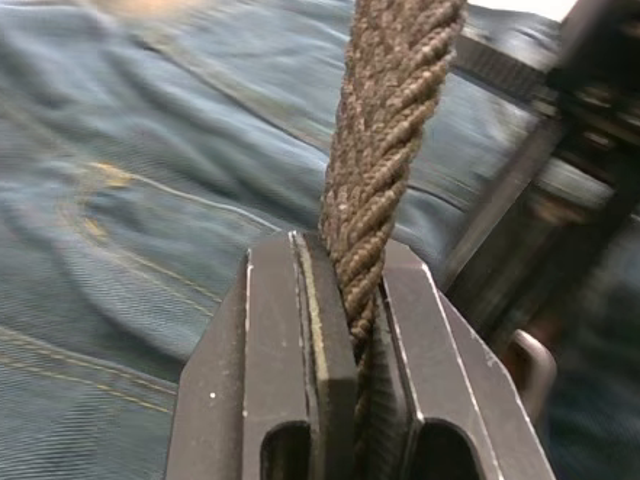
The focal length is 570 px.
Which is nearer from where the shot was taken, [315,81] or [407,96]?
[407,96]

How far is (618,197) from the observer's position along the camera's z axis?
12.9 cm

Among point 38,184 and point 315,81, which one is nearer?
point 38,184

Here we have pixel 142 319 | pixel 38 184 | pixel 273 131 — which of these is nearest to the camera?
pixel 142 319

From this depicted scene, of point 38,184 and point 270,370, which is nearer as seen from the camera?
point 270,370

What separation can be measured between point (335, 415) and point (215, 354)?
1.5 centimetres

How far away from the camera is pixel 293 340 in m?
0.06

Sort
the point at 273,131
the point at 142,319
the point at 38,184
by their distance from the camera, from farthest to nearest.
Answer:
1. the point at 273,131
2. the point at 38,184
3. the point at 142,319

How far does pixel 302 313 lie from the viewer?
0.224 feet

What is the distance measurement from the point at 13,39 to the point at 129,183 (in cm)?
10.8

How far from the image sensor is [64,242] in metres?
0.19

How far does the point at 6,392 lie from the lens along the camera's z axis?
6.16 inches

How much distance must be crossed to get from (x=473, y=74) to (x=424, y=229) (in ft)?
0.23

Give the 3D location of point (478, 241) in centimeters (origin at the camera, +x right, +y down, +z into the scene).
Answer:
(3.8, 0.0, 14.1)

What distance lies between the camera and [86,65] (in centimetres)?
27.3

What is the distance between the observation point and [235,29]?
0.33 m

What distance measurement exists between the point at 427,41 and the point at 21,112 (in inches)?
9.03

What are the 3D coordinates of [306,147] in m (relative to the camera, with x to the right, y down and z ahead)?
(-0.006, -0.041, 0.255)

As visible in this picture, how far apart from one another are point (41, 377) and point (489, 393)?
0.467 ft

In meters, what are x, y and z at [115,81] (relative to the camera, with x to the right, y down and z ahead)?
(-0.099, -0.077, 0.272)

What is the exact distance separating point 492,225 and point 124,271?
11.8 centimetres

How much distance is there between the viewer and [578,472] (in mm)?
158

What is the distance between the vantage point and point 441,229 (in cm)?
22.1
